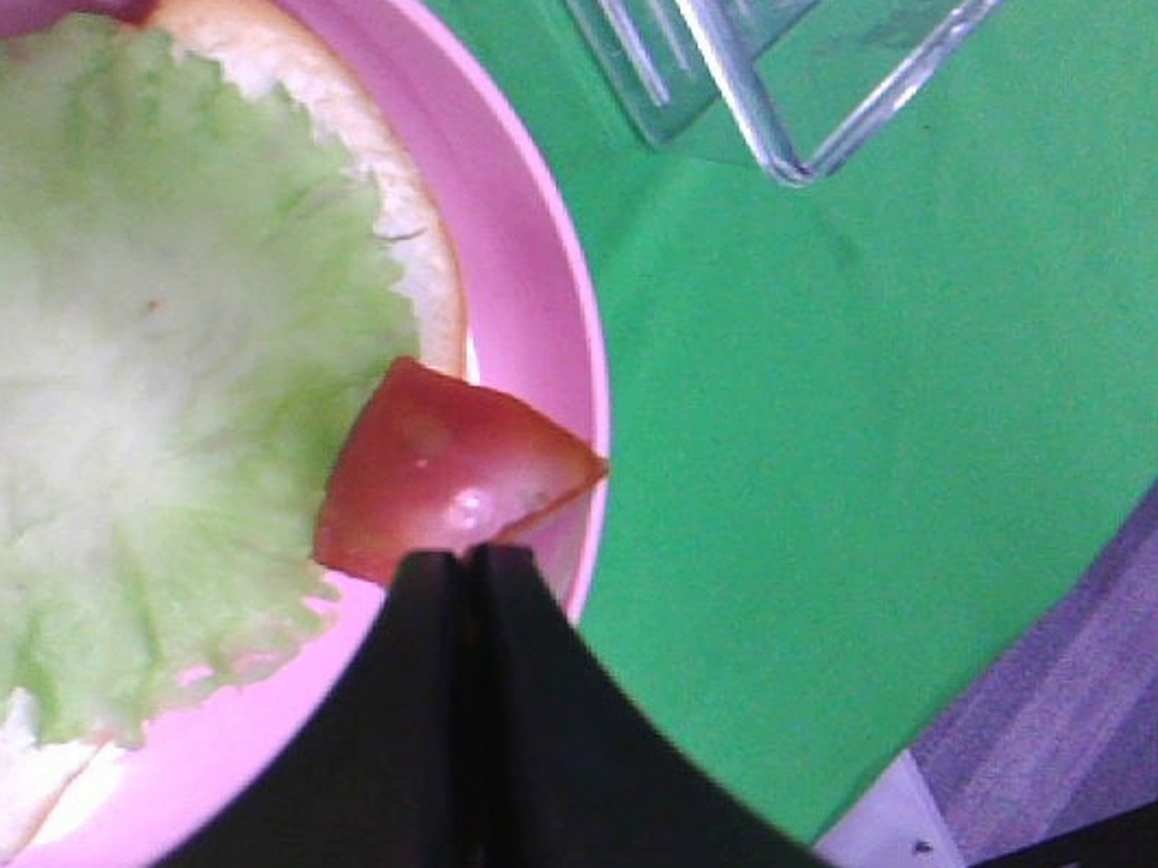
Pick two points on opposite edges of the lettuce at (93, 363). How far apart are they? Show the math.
Physical size ≈ 12.1 cm
Edges: (93, 16), (93, 742)
Apparent size = 742 - 16 = 726 px
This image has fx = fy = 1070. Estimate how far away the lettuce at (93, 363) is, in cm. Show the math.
Distance = focal length · physical size / apparent size = 1070 · 12.1 / 726 = 17.8 cm
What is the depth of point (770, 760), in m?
0.31
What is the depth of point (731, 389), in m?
0.28
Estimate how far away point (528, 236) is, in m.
0.21
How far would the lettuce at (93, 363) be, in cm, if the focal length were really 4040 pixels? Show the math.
Distance = focal length · physical size / apparent size = 4040 · 12.1 / 726 = 67.3 cm
